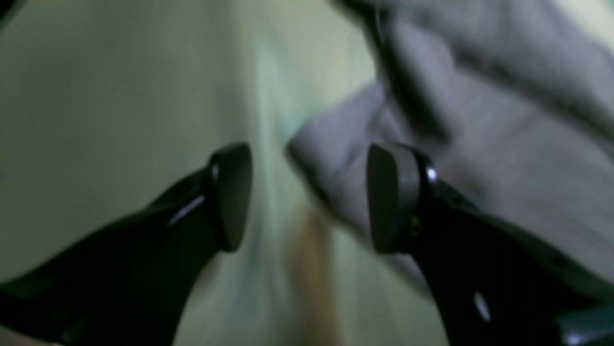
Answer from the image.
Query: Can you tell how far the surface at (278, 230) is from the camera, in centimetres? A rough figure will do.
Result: The surface at (278, 230) sits about 14 centimetres away.
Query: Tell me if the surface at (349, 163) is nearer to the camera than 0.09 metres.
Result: No
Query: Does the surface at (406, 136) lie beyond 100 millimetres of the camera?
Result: Yes
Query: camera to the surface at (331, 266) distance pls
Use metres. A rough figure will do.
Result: I'd say 0.14 metres.
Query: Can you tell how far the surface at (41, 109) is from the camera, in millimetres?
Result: Depth: 143 millimetres.
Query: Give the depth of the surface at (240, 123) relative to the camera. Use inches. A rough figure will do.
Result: Close to 6 inches.
